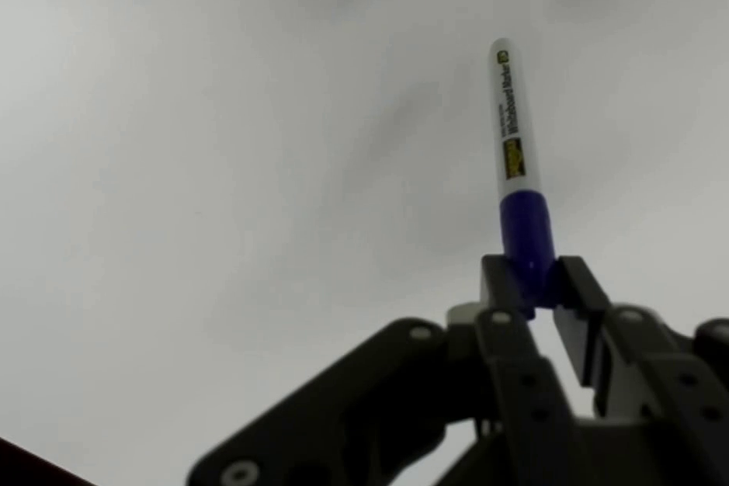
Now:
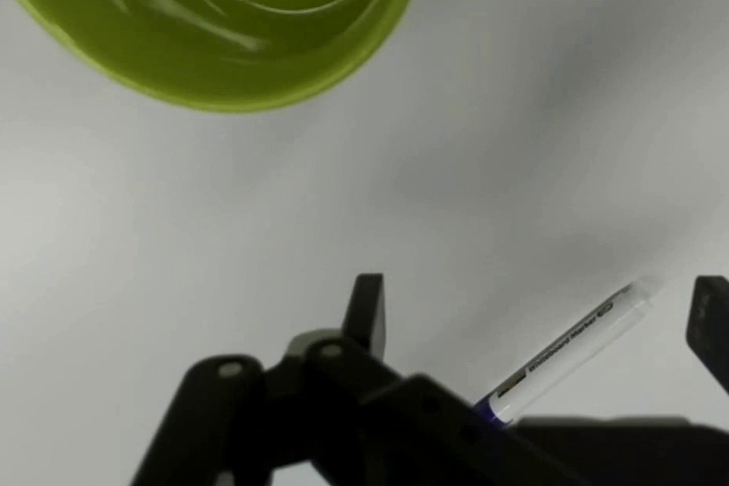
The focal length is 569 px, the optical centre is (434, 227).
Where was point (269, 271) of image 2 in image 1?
[337, 82]
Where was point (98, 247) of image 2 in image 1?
[201, 32]
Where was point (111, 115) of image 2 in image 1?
out of view
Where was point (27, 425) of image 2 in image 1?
[94, 191]
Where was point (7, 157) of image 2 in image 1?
out of view
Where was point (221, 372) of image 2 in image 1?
on the gripper
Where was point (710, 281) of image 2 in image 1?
on the gripper
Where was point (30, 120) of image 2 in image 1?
out of view
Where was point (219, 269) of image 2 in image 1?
[296, 73]
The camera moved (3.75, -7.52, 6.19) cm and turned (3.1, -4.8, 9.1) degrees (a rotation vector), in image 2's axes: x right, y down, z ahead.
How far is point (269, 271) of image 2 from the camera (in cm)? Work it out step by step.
Match in image 1: (337, 82)
Lens distortion: small
Corrected for the turn = (337, 82) rotated by (-3.1, 4.8, -9.1) degrees = (367, 129)
Shift in y = 129 - 271 = -142 px
Pixels from centre = 129 - 227 = -98 px
Depth = (focal length * move down - pixels from centre * move ahead) / shift = (569 * (-7.52) - (-98) * 6.19) / (-142) = (-4278.88 - (-606.62)) / (-142) = -3672.26 / (-142) = 25.9 cm
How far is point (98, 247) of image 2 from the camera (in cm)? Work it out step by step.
Match in image 1: (201, 32)
Lens distortion: small
Corrected for the turn = (201, 32) rotated by (-3.1, 4.8, -9.1) degrees = (234, 105)
Shift in y = 105 - 247 = -142 px
Pixels from centre = 105 - 227 = -122 px
Depth = (focal length * move down - pixels from centre * move ahead) / shift = (569 * (-7.52) - (-122) * 6.19) / (-142) = (-4278.88 - (-755.18)) / (-142) = -3523.7 / (-142) = 24.8 cm
